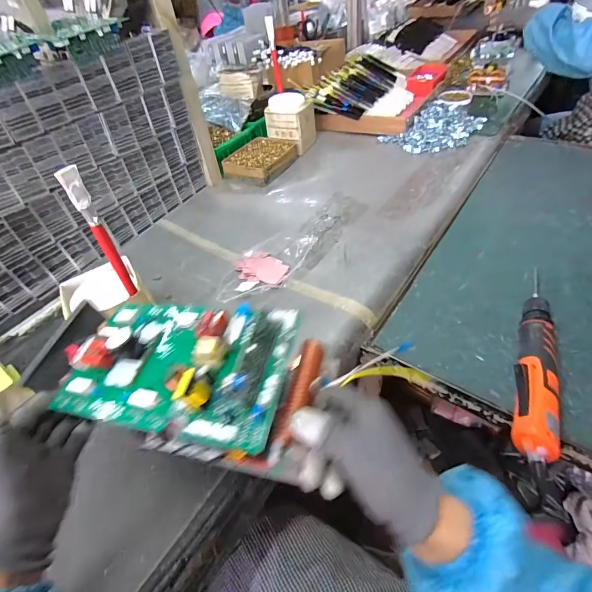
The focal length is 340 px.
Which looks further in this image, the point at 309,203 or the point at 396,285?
the point at 309,203

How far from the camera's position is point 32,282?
2.206 ft

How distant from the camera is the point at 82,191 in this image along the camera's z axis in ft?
1.298

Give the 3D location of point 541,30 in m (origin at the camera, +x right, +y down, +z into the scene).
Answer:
(0.730, -0.788, 1.018)

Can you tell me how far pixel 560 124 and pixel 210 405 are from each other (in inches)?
63.74

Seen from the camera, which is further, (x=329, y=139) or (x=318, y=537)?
(x=329, y=139)

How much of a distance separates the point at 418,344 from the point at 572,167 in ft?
2.252

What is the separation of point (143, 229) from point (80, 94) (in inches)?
11.25

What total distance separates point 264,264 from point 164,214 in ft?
1.197

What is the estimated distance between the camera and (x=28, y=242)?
2.102ft

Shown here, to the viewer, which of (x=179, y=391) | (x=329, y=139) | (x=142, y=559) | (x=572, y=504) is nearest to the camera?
(x=179, y=391)

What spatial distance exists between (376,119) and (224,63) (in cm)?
99.2

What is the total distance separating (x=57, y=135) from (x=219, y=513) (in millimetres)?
680

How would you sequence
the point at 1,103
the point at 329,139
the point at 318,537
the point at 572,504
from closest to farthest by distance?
the point at 318,537 < the point at 1,103 < the point at 572,504 < the point at 329,139

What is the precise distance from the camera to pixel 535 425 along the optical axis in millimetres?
365

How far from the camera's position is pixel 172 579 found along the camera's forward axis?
0.352m

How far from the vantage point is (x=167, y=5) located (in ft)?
2.229

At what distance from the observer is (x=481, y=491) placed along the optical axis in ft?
0.952

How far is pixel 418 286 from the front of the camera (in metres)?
0.585

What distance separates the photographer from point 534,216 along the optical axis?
2.262 ft

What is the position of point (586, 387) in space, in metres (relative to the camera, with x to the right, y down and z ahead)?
(0.369, 0.117, 0.435)

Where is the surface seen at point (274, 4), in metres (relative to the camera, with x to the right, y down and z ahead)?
(-0.098, -1.338, 1.573)
